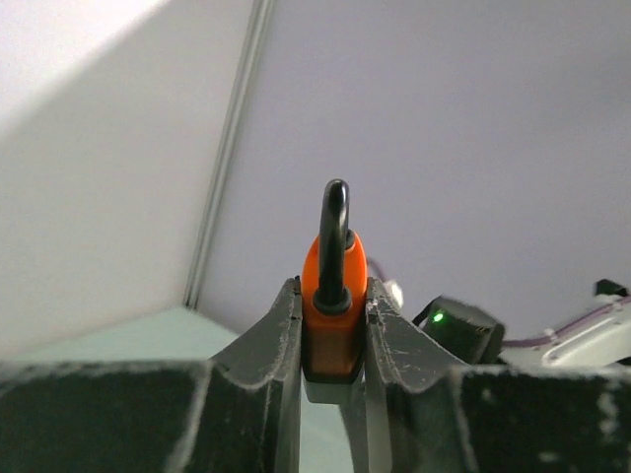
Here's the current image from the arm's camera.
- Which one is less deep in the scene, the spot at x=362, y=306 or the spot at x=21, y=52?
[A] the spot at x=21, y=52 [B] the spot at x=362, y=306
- B
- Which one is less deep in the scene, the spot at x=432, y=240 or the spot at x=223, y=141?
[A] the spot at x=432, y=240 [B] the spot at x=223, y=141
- A
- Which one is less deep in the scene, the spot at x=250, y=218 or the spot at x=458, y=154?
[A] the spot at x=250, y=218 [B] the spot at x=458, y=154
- B
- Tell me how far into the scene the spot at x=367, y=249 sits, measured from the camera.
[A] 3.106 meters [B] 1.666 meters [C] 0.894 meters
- C
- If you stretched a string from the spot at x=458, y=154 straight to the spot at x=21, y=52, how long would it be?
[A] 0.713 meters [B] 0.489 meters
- A
